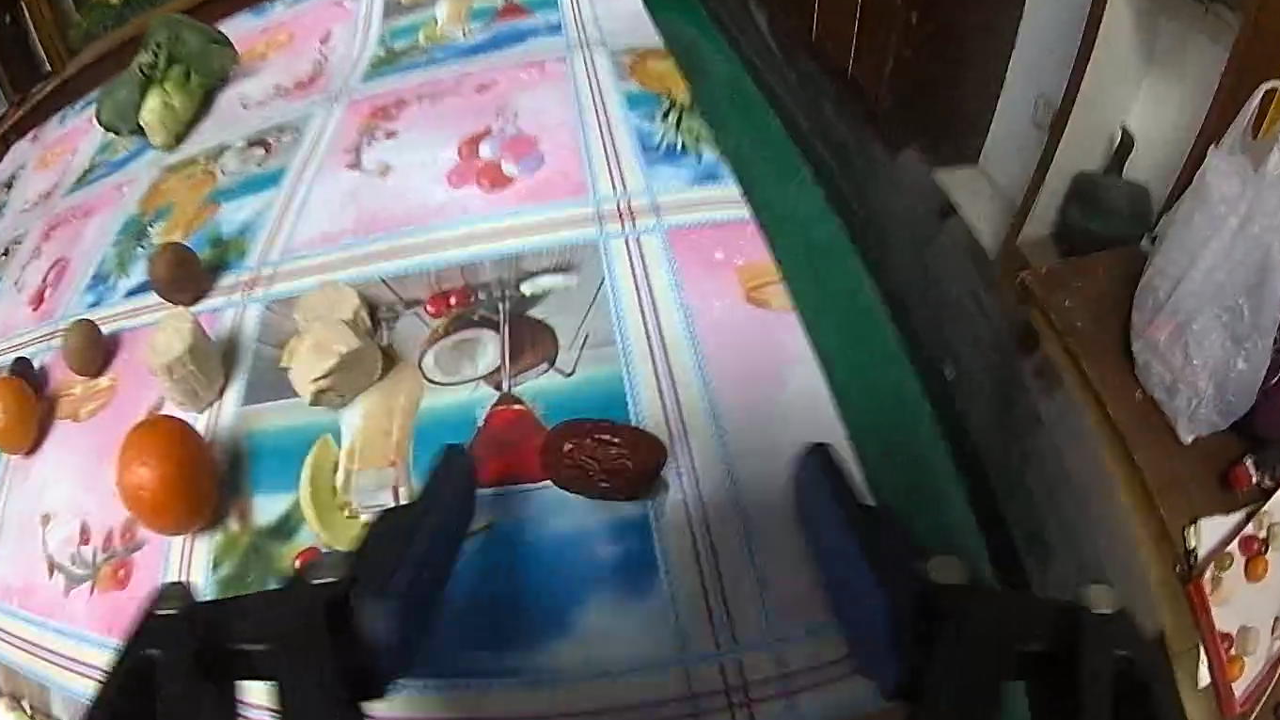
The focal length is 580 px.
Query: To shrink the gap between the wrinkled date and the brown fruit near [177, 276], which way in the picture should the wrinkled date be slid, right or left?
Options: right | left
Result: left
Query: A point one quarter of the way from the brown fruit near [177, 276] toward the wrinkled date lies on which side of the brown fruit near [177, 276], left or right?
Options: left | right
Result: right
Query: Ranking the objects by how close they appear to the image's bottom edge, closest first, does the brown fruit near [177, 276] rank above the wrinkled date?
Options: yes | no
Result: no
Query: If objects were handed over in order from the top of the image to the bottom, which of the brown fruit near [177, 276] or the orange near [166, 467] would be handed over last?
Options: the orange | the brown fruit
Result: the orange
Query: Would cropping away the right half of the photo leave the orange near [166, 467] in it?
Options: no | yes
Result: yes
Query: Turned upside down by a half turn, would the image show the orange near [166, 467] in its right half?
Options: no | yes
Result: yes
